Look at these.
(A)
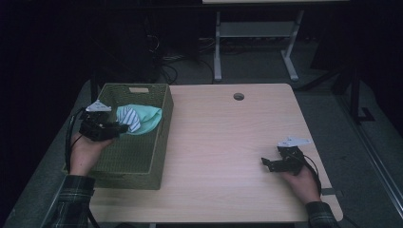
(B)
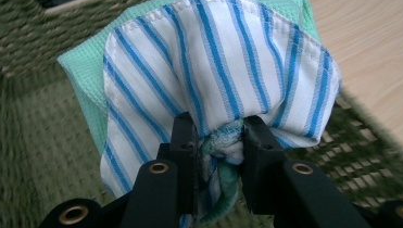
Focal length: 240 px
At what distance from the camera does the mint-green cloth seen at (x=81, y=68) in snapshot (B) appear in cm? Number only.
11.9
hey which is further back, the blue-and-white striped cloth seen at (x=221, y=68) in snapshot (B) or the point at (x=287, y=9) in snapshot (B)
point at (x=287, y=9) in snapshot (B)
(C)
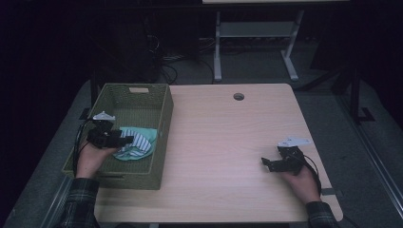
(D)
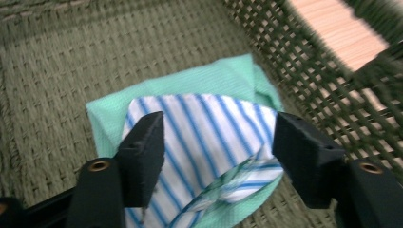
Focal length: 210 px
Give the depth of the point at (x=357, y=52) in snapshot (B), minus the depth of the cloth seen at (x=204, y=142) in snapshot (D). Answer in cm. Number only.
17.1
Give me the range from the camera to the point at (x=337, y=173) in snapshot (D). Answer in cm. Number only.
7.0
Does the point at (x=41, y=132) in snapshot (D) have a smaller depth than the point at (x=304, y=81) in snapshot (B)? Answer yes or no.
No
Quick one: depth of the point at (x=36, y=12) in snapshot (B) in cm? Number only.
24.7
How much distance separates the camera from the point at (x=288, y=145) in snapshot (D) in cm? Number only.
8.8
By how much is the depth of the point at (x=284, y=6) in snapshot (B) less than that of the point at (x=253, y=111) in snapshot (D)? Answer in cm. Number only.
4.9
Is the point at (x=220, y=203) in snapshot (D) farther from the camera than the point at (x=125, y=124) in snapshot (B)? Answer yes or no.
Yes
